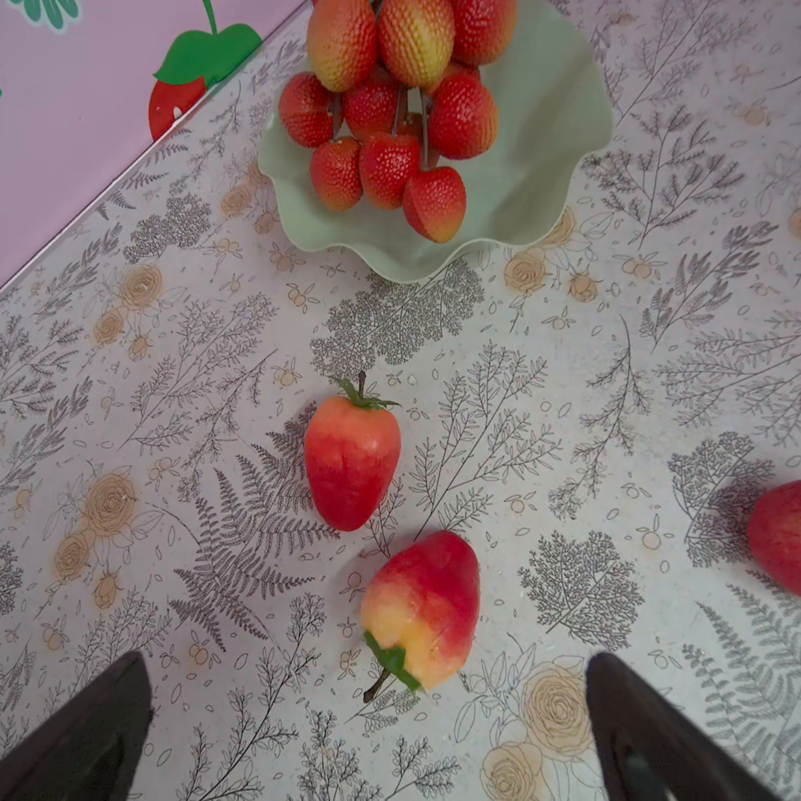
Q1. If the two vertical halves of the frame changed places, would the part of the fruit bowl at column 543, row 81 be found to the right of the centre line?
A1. no

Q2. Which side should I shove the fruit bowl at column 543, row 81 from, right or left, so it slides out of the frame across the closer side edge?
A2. left

